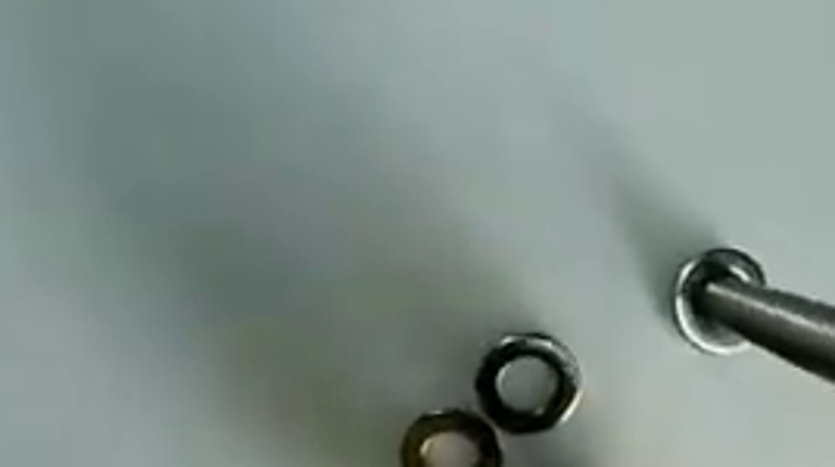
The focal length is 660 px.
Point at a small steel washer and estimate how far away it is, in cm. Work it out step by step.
Position in the image: (531, 344)
Opposite edges: (492, 420), (562, 349)
Span in the image = sqrt((562 - 492)^2 + (420 - 349)^2) = 100 px
Real span: about 1.9 cm
Depth = focal length * real span / span in the image = 660 * 1.9 / 100 = 12.5 cm
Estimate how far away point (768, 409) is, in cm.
12.6
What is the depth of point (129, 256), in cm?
11.6
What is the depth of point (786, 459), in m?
0.127
